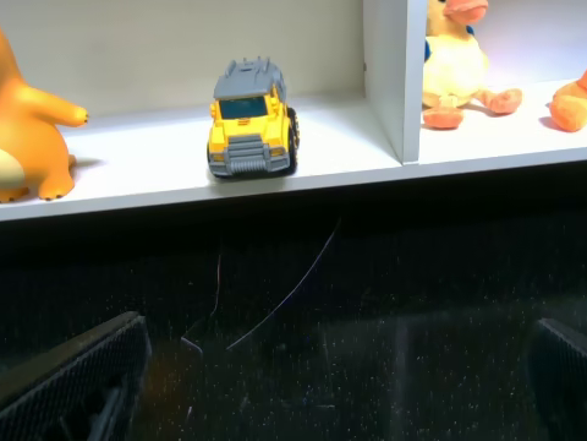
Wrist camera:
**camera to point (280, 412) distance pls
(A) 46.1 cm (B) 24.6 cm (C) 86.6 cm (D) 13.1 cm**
B

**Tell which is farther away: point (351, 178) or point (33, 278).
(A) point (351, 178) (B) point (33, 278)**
B

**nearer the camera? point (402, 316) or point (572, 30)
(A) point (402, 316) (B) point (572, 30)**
A

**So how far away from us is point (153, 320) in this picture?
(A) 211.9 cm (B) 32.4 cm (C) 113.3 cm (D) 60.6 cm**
B

